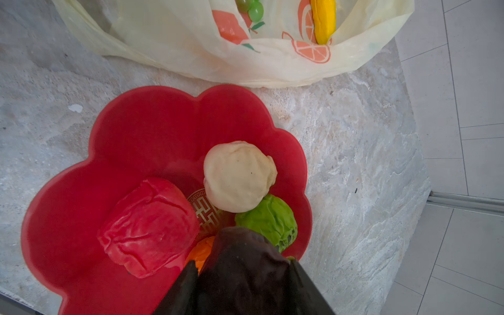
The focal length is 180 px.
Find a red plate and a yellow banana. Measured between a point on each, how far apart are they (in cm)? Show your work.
Red plate: at (156, 130), depth ≈ 15.8 cm
Yellow banana: at (328, 11), depth ≈ 26.3 cm
Offset across the image ≈ 27.7 cm
Depth offset = 26.3 − 15.8 = 10.5 cm
Distance = √(offset across the image² + depth offset²) = √(27.7² + 10.5²) = 29.6 cm
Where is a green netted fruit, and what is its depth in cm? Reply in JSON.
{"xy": [270, 220], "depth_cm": 18.1}
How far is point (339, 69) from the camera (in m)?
0.20
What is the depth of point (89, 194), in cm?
13.5
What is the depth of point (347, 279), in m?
0.37
